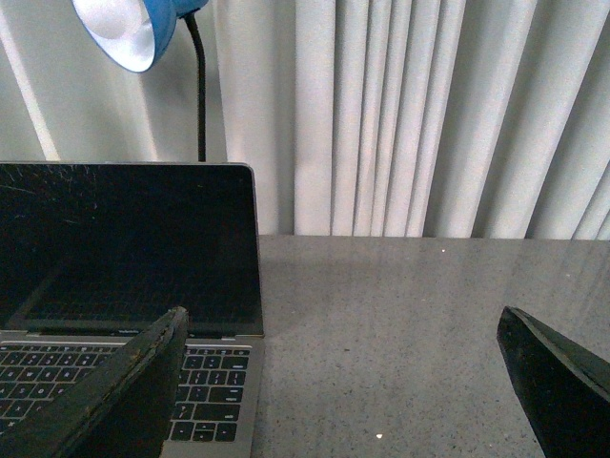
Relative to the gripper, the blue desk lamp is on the left.
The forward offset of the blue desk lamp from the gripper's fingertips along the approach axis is 33 centimetres.
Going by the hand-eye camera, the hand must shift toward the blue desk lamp up.
